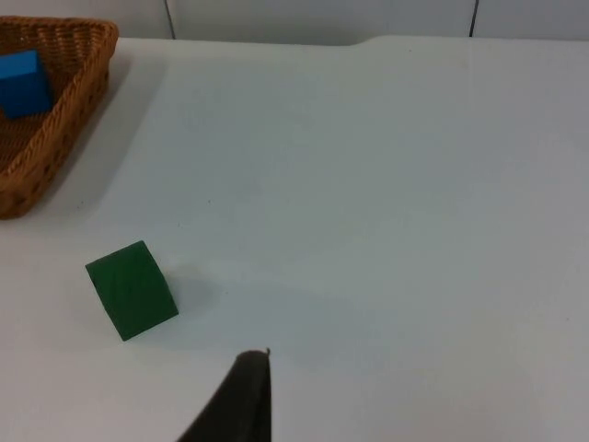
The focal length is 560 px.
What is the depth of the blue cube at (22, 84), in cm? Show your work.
True span ~ 6.7 cm
Endpoints: (17, 53), (28, 114)
Span in the image = sqrt((28 - 17)**2 + (114 - 53)**2) = 62 px
Depth = focal length * true span / span in the image = 560 * 6.7 / 62 = 60.5 cm
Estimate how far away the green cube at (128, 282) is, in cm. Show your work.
True span ~ 6.7 cm
Endpoints: (114, 253), (151, 327)
Span in the image = sqrt((151 - 114)**2 + (327 - 253)**2) = 83 px
Depth = focal length * true span / span in the image = 560 * 6.7 / 83 = 45.2 cm
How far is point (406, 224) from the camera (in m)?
0.520
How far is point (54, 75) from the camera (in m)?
0.698
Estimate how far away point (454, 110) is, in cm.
62.4
